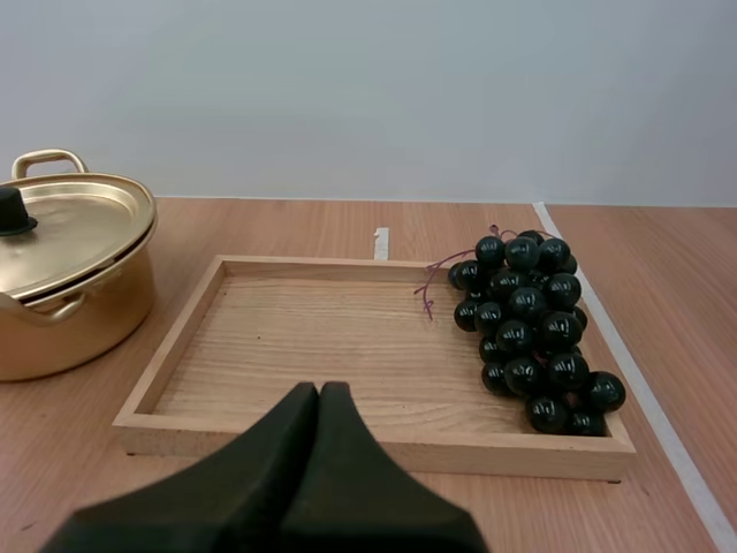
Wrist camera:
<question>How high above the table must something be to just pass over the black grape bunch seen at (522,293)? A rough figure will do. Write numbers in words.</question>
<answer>seven centimetres</answer>
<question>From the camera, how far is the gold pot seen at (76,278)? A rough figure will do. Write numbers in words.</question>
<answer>twenty-five centimetres</answer>
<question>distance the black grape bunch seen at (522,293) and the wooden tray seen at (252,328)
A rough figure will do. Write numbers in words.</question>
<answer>eighteen centimetres</answer>
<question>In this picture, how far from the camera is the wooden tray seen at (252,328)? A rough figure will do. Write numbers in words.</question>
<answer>thirty-one centimetres</answer>
